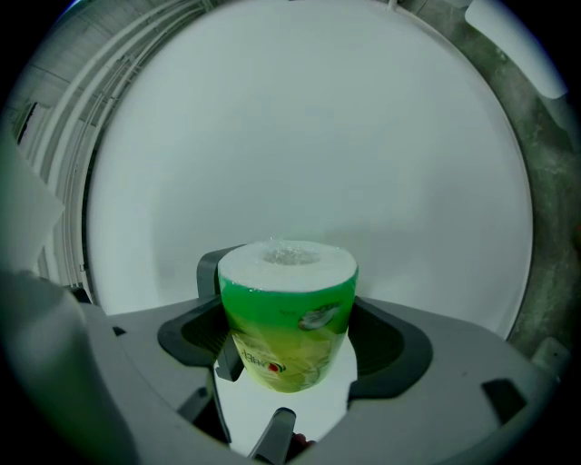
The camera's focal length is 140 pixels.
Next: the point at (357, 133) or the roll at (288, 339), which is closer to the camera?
the roll at (288, 339)
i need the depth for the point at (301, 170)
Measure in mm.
about 179 mm
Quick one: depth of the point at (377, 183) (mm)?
about 163 mm
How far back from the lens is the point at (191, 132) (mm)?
about 210 mm
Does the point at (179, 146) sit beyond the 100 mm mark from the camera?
yep
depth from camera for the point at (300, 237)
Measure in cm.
about 18 cm
